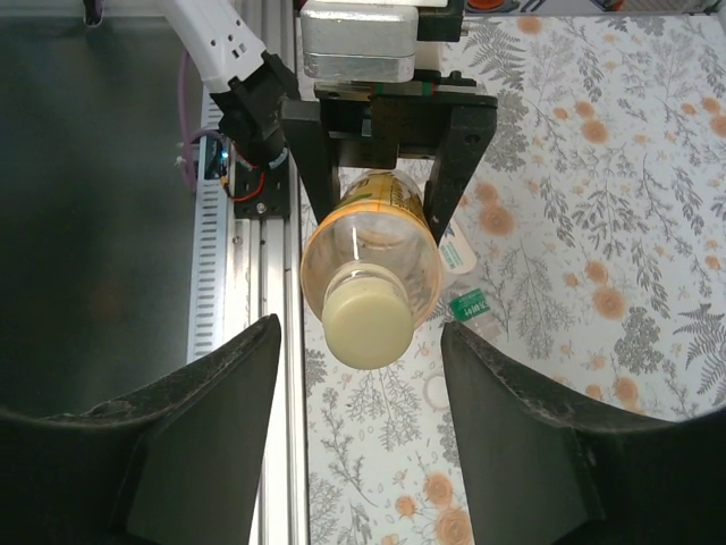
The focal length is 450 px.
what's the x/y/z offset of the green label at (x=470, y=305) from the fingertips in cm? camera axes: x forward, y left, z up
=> (34.9, -11.9, -2.0)
